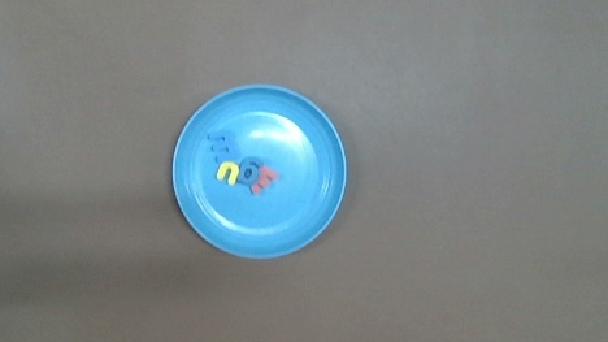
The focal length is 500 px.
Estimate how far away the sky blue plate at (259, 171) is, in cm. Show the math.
Physical size ≈ 19.7 cm
Edges: (198, 232), (320, 111)
Apparent size = sqrt((320 - 198)^2 + (232 - 111)^2) = 172 px
Depth = focal length * physical size / apparent size = 500 * 19.7 / 172 = 57.3 cm
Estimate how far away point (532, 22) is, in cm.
58.4
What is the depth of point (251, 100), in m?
0.579
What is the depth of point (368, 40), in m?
0.584
